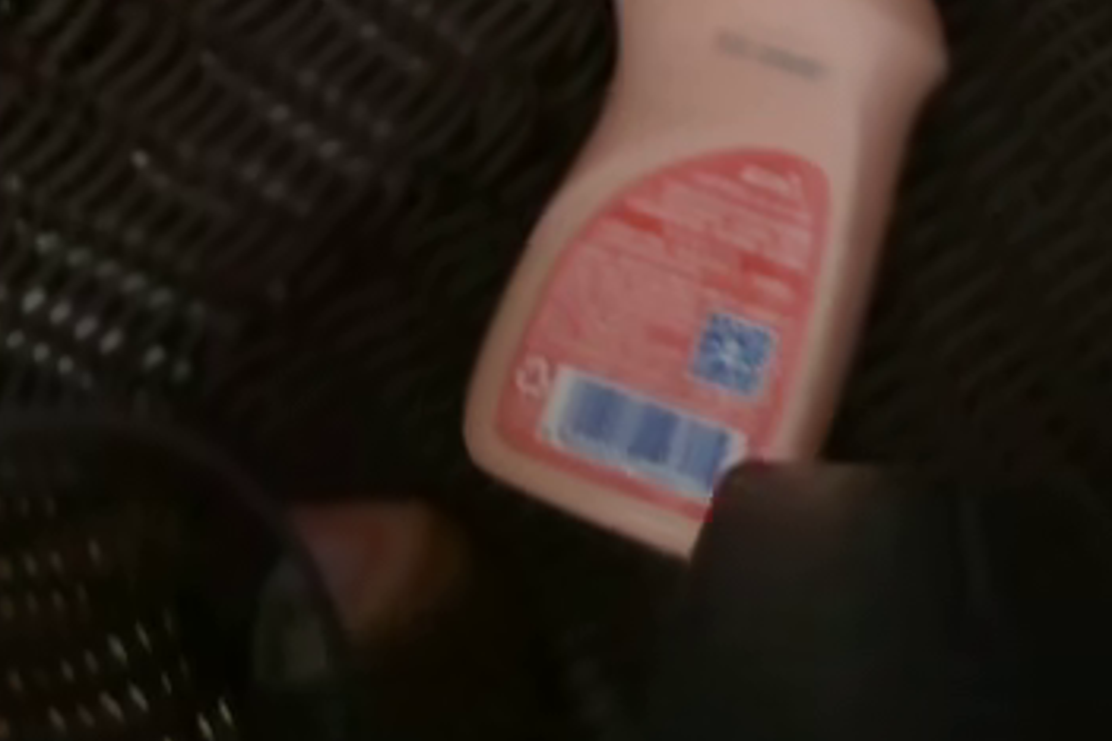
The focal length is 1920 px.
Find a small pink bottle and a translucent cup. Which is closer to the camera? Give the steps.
Small pink bottle: pixel (720, 296), depth ≈ 28.0 cm
Translucent cup: pixel (74, 679), depth ≈ 31.0 cm
Comparison: 28.0 < 31.0
Answer: small pink bottle
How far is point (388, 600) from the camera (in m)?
0.283
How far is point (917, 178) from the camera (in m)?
0.306
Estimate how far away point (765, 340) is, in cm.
28.1
